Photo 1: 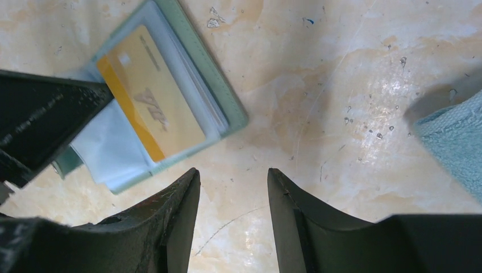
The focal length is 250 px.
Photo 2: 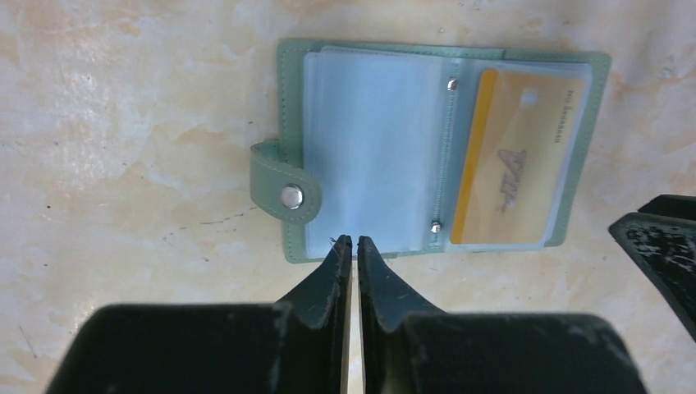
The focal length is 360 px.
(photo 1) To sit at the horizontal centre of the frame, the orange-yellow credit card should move right.
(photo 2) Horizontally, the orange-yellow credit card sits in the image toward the right.
